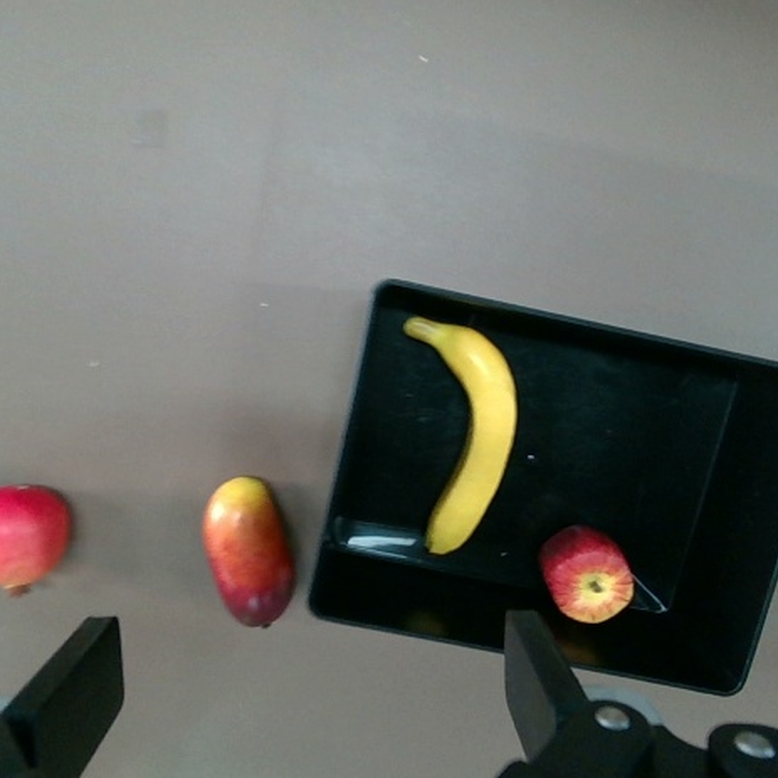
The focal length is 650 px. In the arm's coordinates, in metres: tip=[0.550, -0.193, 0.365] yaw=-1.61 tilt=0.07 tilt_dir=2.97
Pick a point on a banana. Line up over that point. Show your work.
Banana: at (474, 358)
Where the gripper would land: (347, 408)
Error right in the image ≈ 0.095 m
Error up in the image ≈ 0.025 m
Image right, in the arm's axes = (cos(yaw), sin(yaw)) = (cos(-1.61), sin(-1.61)) = (-0.039, -0.999)
Image up, in the arm's axes = (-sin(yaw), cos(yaw)) = (0.999, -0.039)
Move = error right * image right + error up * image up = 0.095 * (-0.039, -0.999) + 0.025 * (0.999, -0.039) = (0.021, -0.096) m
Goal = tip + move = (0.550, -0.193) + (0.021, -0.096) = (0.571, -0.289) m
Distance to move = sqrt(0.021^2 + (-0.096)^2) = 0.098 m
Already lined up (within 0.02 m)? 0.098 >= 0.02, so no
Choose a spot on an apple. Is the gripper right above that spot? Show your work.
Apple: at (582, 563)
Where the gripper would land: (347, 408)
Error right in the image ≈ 0.175 m
Error up in the image ≈ -0.130 m
Image right, in the arm's axes = (cos(yaw), sin(yaw)) = (cos(-1.61), sin(-1.61)) = (-0.039, -0.999)
Image up, in the arm's axes = (-sin(yaw), cos(yaw)) = (0.999, -0.039)
Move = error right * image right + error up * image up = 0.175 * (-0.039, -0.999) + (-0.130) * (0.999, -0.039) = (-0.137, -0.170) m
Goal = tip + move = (0.550, -0.193) + (-0.137, -0.170) = (0.413, -0.363) m
Distance to move = sqrt((-0.137)^2 + (-0.170)^2) = 0.218 m
Lined up (within 0.02 m)? 0.218 >= 0.02, so no
